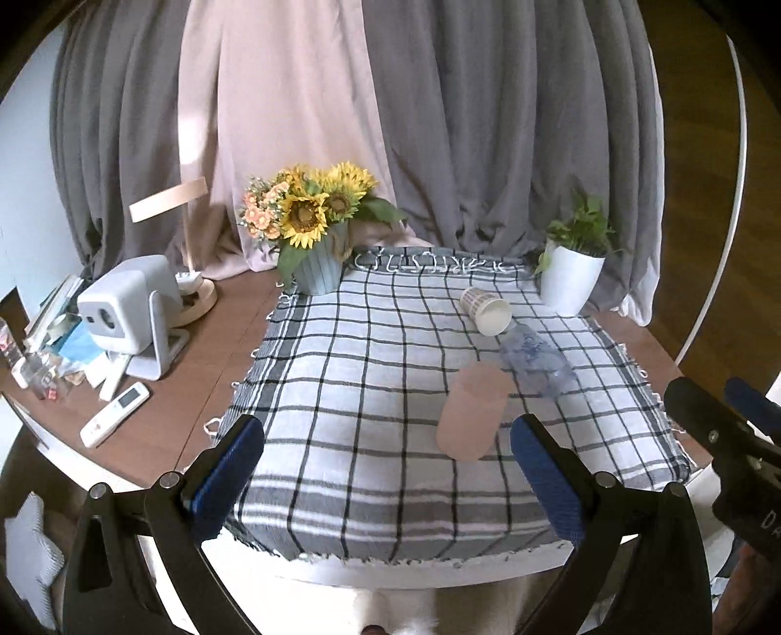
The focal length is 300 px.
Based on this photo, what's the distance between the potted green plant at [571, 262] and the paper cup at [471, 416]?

about 42.2 cm

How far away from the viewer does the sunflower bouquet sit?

about 44.9 cm

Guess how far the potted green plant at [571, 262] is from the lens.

about 50.4 cm

